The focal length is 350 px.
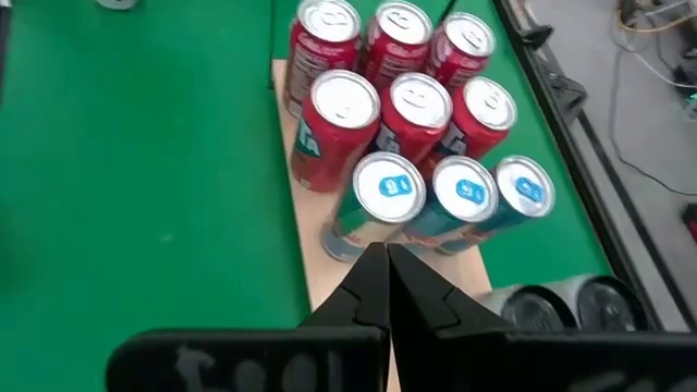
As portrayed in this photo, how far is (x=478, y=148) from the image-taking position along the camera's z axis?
323mm

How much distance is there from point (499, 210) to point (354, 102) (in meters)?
0.140

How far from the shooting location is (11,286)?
0.314m

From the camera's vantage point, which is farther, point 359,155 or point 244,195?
point 244,195

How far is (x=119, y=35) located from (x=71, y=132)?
144 mm

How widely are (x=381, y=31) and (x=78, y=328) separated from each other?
0.382 m

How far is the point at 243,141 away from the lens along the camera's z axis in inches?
16.77

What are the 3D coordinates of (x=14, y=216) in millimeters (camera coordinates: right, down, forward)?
(-324, 16, 335)

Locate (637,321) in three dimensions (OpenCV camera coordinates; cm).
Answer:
(18.4, 7.9, 22.7)

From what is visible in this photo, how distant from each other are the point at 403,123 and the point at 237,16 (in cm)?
34.9

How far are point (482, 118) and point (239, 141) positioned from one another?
276mm

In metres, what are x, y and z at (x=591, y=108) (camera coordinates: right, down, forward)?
(1.393, -0.528, 2.044)

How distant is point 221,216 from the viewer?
0.386m

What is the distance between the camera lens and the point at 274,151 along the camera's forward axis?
431 mm

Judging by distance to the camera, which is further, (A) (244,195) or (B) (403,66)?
(A) (244,195)

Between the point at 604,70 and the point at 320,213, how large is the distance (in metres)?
2.604

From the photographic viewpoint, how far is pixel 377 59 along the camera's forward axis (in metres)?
0.330

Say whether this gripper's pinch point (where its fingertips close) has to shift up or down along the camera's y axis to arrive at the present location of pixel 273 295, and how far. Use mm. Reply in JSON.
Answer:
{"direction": "down", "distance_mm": 82}

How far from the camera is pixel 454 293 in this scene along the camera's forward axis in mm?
72

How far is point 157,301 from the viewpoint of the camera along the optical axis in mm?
340

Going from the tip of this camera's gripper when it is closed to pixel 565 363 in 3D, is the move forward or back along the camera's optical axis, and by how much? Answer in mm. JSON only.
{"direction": "back", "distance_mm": 75}

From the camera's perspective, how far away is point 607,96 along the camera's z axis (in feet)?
6.959

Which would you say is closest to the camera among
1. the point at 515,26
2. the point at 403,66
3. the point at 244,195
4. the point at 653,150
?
the point at 403,66

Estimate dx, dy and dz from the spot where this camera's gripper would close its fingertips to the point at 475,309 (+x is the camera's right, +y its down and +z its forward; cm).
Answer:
(1.2, 0.2, -4.3)

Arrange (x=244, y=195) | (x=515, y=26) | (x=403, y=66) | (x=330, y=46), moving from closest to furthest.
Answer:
(x=330, y=46), (x=403, y=66), (x=244, y=195), (x=515, y=26)

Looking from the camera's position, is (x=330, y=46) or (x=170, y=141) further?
(x=170, y=141)

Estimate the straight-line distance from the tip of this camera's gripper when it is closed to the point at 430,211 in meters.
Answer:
0.159
